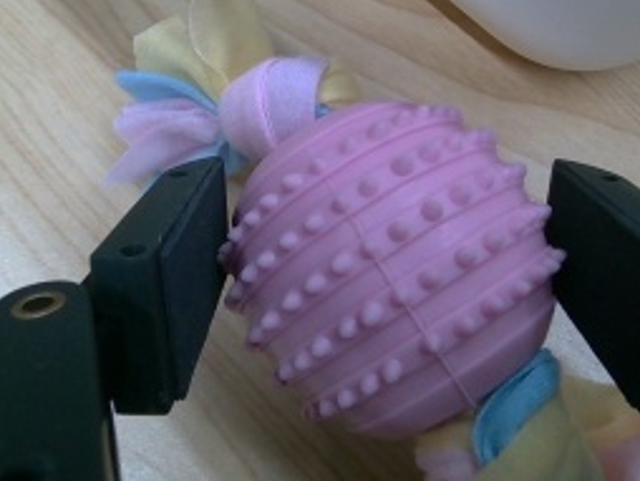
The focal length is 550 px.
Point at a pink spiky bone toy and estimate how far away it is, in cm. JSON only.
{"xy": [389, 258], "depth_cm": 7.2}
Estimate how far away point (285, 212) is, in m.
0.079
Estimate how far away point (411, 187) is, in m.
0.075
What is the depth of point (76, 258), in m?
0.122
